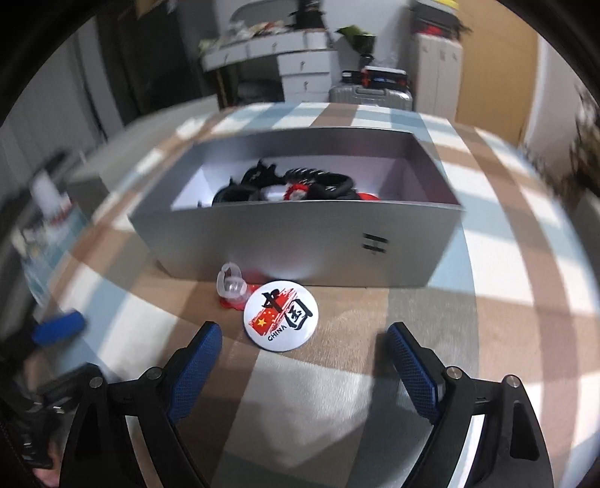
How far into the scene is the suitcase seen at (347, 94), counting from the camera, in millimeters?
1012 millimeters, roughly.
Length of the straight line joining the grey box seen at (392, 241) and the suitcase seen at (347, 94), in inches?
They're about 51.0 inches apart.
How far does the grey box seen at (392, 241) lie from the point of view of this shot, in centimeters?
The grey box seen at (392, 241) sits about 10.2 centimeters away.
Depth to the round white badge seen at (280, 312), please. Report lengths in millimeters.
125 millimeters.
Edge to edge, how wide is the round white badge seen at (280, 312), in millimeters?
Around 42 millimeters across.
